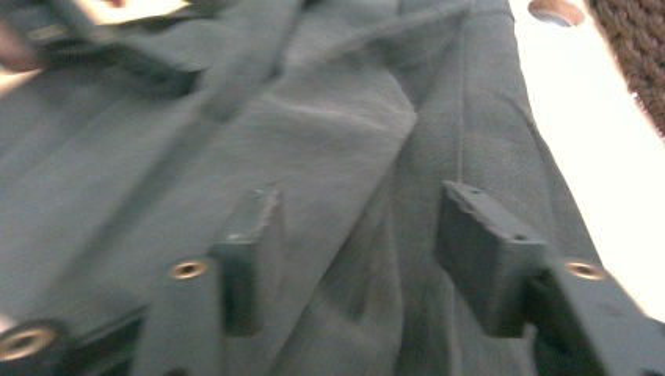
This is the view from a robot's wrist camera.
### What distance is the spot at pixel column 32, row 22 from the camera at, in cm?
Its depth is about 16 cm.

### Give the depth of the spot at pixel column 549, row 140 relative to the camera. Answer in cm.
Around 23 cm.

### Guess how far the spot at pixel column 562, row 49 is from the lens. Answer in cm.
It's about 28 cm away.

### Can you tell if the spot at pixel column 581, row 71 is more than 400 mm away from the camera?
No.

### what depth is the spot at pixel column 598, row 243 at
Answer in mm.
That's 194 mm.

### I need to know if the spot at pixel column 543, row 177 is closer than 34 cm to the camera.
Yes.

